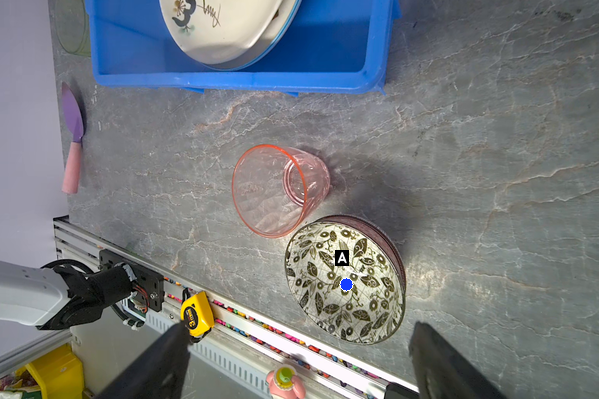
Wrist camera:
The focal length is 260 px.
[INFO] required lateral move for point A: Right
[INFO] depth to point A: 11 in
